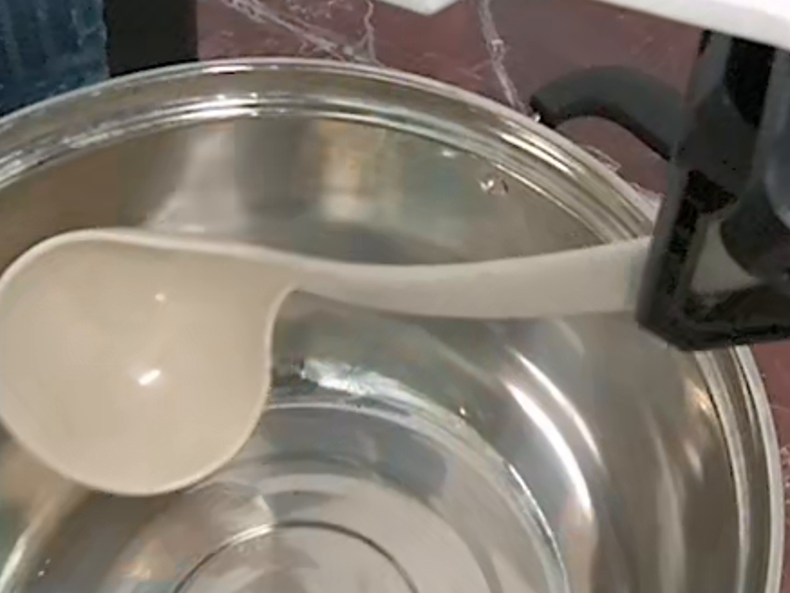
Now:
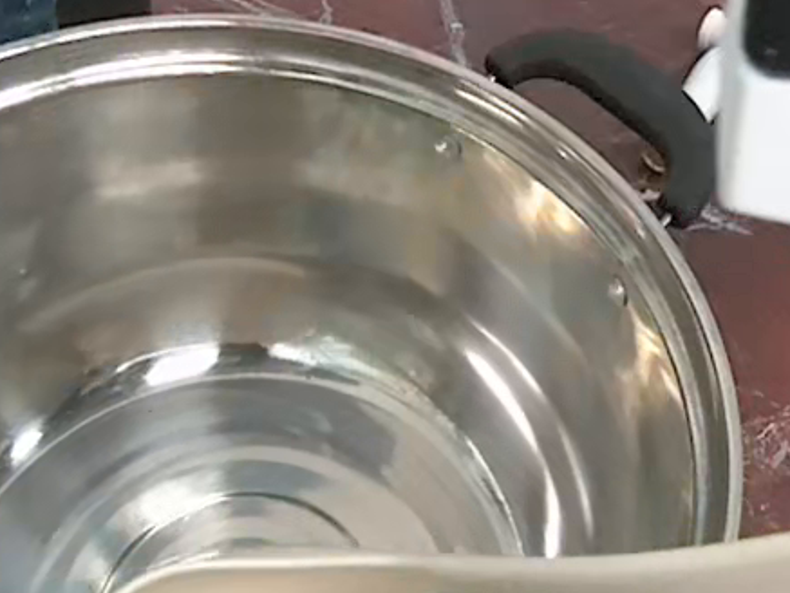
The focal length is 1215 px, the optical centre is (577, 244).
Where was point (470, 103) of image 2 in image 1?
[509, 142]
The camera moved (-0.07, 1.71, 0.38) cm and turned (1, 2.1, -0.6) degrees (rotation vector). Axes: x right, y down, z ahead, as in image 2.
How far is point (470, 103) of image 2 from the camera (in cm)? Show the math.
In image 1: (509, 142)
Lens distortion: small, but non-square pixels can throw off triangulation
Depth by eye ≈ 38.3 cm
